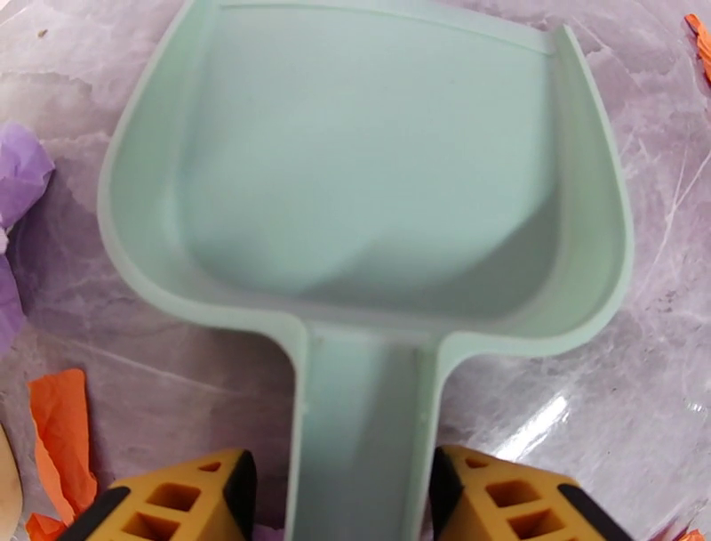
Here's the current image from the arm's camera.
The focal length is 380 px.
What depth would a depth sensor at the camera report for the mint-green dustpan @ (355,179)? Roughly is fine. 103 millimetres
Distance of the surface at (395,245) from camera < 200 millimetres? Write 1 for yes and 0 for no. 1
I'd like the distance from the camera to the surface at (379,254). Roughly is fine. 102 millimetres
